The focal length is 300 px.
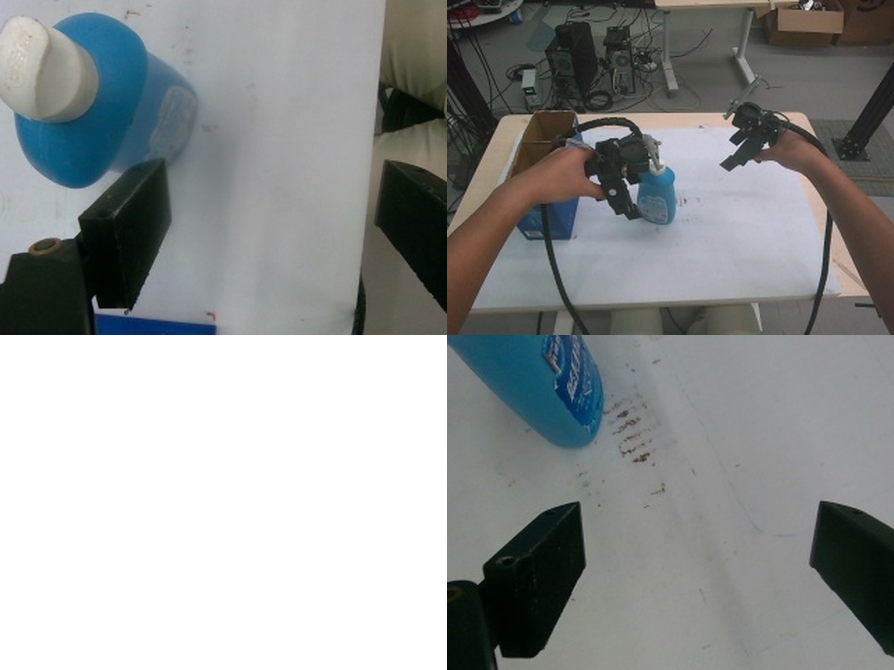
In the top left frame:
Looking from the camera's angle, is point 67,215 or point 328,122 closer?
point 328,122

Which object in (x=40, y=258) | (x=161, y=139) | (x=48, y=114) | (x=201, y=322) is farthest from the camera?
(x=201, y=322)

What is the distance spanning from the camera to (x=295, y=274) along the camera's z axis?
0.975 feet

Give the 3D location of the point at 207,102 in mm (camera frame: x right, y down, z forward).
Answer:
(-15, -62, 293)

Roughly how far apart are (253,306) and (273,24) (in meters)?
0.276

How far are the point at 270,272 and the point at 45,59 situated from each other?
26.3 centimetres

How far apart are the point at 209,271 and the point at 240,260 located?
34 mm

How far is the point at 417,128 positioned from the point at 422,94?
0.171 feet

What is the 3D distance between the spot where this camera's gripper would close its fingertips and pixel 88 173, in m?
0.083

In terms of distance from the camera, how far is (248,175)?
0.966ft

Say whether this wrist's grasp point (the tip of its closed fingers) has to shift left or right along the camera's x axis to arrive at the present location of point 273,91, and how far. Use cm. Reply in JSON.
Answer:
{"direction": "right", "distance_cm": 3.1}

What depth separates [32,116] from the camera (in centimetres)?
11.1

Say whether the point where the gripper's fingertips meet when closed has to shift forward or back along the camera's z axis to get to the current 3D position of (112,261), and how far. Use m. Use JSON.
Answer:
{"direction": "back", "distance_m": 0.039}

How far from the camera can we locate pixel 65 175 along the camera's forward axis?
139mm

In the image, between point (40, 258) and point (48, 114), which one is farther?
point (48, 114)

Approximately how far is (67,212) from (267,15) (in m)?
0.273

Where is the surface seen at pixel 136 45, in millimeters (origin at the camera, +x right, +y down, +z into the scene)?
(-39, -55, 138)

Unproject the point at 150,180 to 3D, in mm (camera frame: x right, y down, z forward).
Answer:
(-21, 4, 91)

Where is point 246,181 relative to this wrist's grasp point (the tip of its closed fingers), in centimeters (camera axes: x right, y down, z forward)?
(0.6, 0.7, 18.3)

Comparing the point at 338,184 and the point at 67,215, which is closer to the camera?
the point at 338,184

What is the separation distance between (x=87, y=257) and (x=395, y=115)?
573 mm

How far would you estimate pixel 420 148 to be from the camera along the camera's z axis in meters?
0.409

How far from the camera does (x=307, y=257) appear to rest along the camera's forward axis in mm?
295

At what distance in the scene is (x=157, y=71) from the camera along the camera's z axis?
16.2cm

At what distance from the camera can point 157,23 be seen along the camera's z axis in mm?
292

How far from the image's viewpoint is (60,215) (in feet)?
1.017

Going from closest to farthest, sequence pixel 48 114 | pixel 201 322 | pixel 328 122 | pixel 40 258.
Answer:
1. pixel 40 258
2. pixel 48 114
3. pixel 328 122
4. pixel 201 322
